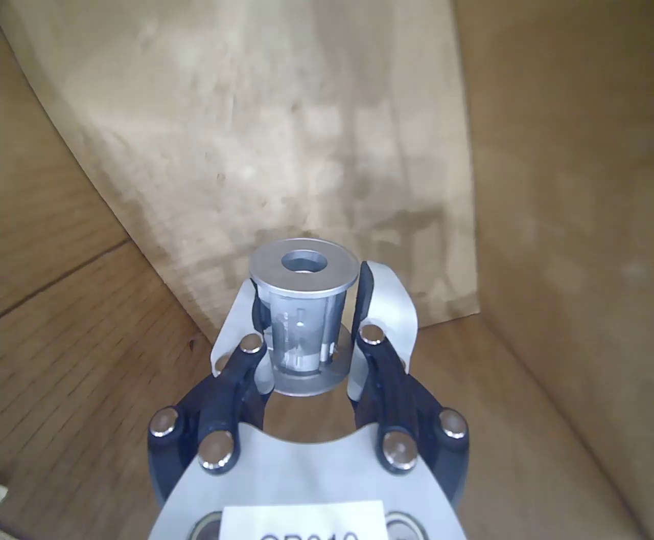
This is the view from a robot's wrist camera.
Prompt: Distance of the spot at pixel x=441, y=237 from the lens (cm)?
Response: Roughly 17.2 centimeters.

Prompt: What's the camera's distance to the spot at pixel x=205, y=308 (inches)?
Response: Roughly 7.7 inches.

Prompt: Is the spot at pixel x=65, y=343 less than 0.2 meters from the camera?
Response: Yes.

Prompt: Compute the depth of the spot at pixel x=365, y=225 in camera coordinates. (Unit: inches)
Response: Roughly 6.6 inches.

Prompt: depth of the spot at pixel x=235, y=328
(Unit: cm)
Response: Roughly 9.2 centimeters.

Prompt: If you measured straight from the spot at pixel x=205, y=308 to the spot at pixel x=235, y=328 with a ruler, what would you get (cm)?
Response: Roughly 12.0 centimeters.

